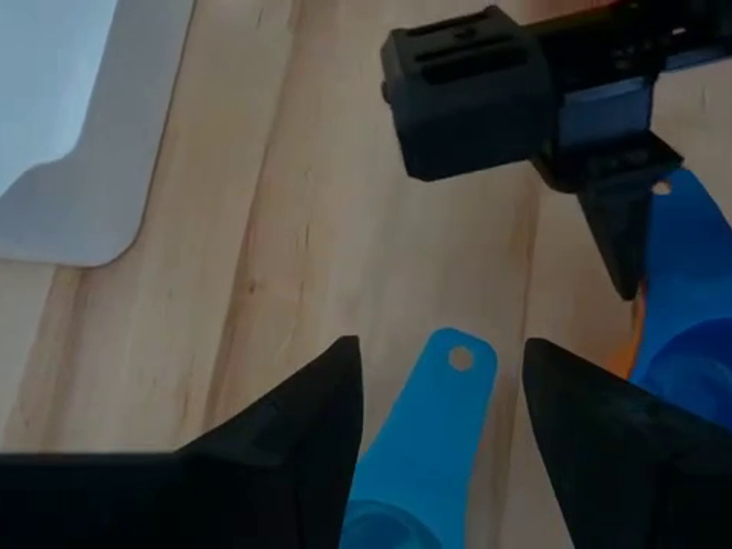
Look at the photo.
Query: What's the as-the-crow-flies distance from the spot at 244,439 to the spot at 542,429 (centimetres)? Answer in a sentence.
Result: From the spot at 244,439 to the spot at 542,429 it is 5.9 cm.
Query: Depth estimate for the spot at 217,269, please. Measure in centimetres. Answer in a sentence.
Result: The spot at 217,269 sits 24.2 cm from the camera.
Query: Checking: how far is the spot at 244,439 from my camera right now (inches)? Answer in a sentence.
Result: The spot at 244,439 appears at a camera distance of 2.5 in.
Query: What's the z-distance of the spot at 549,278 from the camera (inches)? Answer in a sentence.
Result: In this image, the depth of the spot at 549,278 is roughly 8.7 in.
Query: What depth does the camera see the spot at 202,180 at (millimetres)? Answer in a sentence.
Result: From where the picture was taken, the spot at 202,180 is about 253 mm away.
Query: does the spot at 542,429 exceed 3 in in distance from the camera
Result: yes
